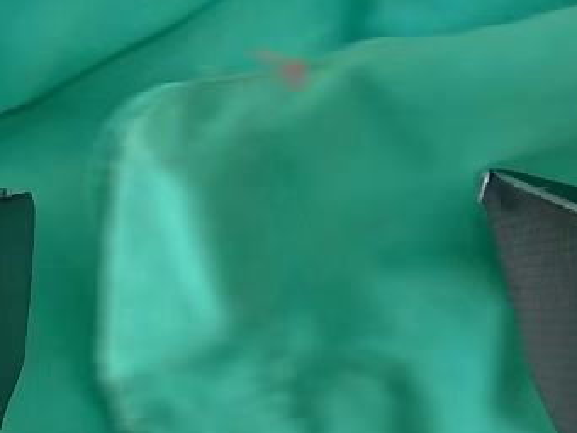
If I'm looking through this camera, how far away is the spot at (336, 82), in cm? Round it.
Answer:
10cm.
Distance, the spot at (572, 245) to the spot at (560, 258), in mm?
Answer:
Just about 3mm.
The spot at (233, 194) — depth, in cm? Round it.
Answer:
About 10cm from the camera.
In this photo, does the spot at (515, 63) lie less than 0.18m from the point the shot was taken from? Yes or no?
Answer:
yes
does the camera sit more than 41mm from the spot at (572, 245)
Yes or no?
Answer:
yes
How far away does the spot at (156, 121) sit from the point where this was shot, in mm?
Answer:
It's about 103mm away.
